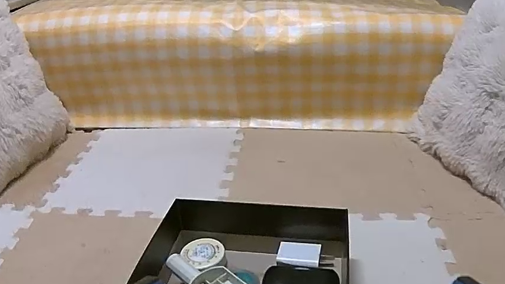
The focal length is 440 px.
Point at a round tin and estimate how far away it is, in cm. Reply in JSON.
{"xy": [202, 251], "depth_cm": 49.1}
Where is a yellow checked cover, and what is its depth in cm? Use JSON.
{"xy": [243, 55], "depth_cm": 75.3}
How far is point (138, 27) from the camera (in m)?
0.72
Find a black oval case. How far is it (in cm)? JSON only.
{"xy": [300, 283], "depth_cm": 44.1}
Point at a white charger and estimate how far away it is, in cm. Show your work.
Pixel: (298, 252)
Edges: (277, 252), (320, 256)
Size in pixels = sqrt((320 - 277)**2 + (256 - 252)**2) = 43 px
Real size ~ 4.8 cm
Depth = focal length * real size / size in pixels = 440 * 4.8 / 43 = 49.1 cm
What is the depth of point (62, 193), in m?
0.62
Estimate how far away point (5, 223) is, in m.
0.54
